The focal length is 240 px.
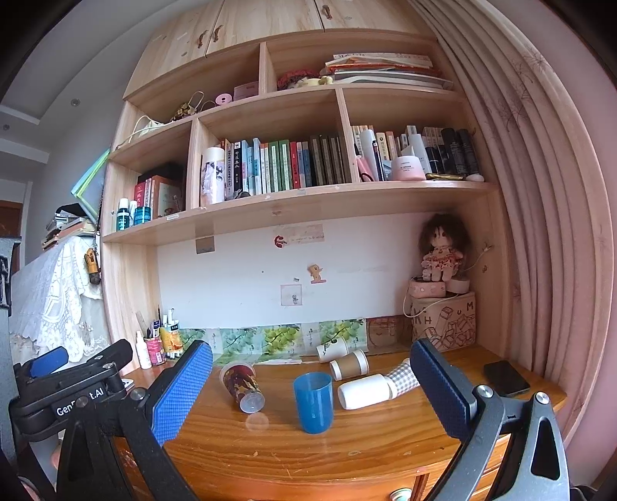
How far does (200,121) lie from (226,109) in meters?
0.087

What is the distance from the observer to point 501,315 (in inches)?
18.78

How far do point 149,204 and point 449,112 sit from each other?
3.353ft

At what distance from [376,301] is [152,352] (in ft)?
2.634

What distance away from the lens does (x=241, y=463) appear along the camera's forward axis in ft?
0.873

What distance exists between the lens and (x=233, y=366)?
0.495 metres

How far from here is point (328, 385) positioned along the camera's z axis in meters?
0.344

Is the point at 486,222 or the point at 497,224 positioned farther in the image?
the point at 486,222

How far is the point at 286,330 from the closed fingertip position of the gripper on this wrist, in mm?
685

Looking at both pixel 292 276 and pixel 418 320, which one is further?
pixel 292 276

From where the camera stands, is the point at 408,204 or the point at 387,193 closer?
the point at 387,193

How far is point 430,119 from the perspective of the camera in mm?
565

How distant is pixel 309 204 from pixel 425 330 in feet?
1.543

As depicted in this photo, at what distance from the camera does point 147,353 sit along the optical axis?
646mm

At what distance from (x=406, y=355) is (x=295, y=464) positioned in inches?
18.95

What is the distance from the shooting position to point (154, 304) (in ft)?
2.547

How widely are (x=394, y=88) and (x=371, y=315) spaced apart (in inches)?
27.20

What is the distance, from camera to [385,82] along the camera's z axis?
1.558 feet

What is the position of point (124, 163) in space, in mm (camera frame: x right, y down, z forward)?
(-672, -386, 585)

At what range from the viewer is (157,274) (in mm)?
817

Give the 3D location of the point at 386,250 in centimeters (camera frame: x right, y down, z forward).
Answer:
(24.3, -7.0, 75.6)

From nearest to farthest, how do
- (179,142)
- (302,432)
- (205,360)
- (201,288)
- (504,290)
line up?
(205,360) < (302,432) < (504,290) < (179,142) < (201,288)

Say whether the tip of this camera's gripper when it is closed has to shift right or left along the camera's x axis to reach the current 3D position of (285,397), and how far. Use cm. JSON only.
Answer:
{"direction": "left", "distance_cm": 6.1}

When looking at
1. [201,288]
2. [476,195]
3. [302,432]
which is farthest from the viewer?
[201,288]

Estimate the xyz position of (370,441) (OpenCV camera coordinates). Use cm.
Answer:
(9.3, 27.4, 30.4)

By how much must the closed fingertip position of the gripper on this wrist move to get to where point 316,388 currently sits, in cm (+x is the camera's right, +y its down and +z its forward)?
(0.6, 15.6, 23.1)

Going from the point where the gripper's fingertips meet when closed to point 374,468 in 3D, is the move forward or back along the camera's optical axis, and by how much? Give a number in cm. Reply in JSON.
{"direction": "forward", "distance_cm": 11.2}
